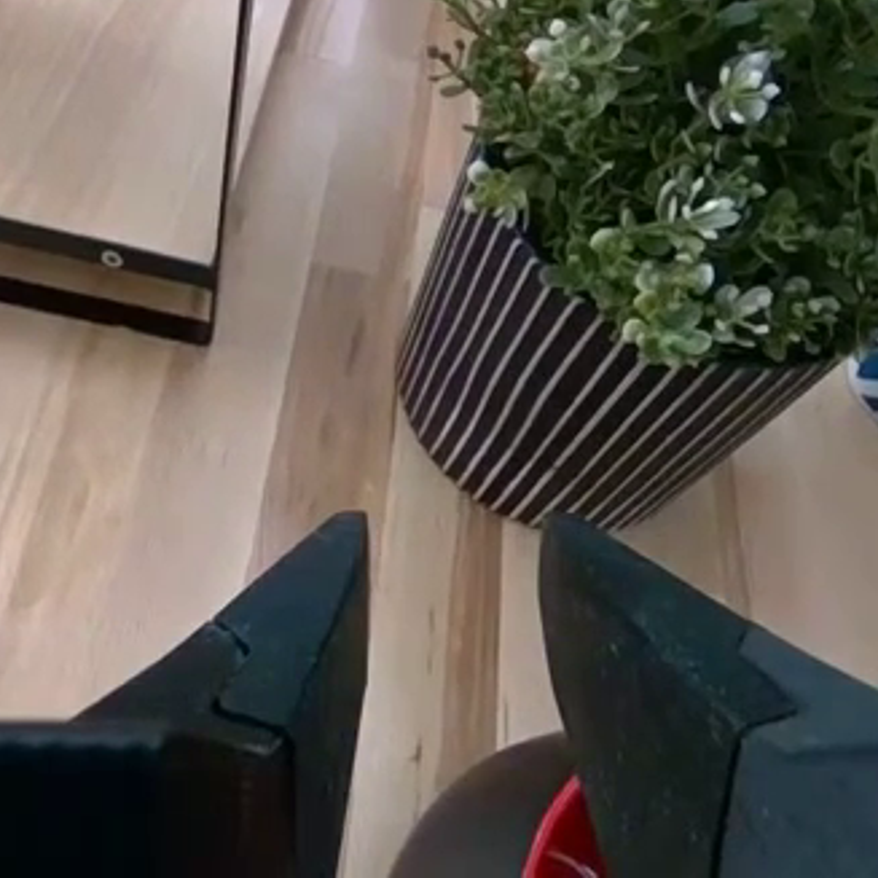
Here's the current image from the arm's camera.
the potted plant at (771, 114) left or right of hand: right
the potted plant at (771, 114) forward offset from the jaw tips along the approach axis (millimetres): 102
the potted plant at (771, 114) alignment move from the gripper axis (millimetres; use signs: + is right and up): 73, 50
